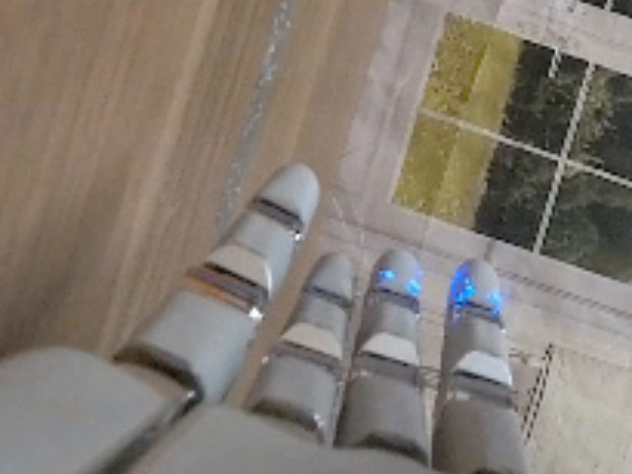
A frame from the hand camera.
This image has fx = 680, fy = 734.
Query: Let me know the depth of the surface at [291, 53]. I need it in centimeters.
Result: Approximately 34.2cm.
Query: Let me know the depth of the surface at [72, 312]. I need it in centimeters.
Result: Approximately 21.0cm.
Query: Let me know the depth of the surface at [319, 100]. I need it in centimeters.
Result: Approximately 42.6cm.
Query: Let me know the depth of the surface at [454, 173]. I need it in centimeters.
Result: Approximately 55.5cm.
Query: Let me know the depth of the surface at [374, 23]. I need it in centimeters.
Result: Approximately 52.5cm.
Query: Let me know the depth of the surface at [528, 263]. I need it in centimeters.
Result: Approximately 54.2cm.
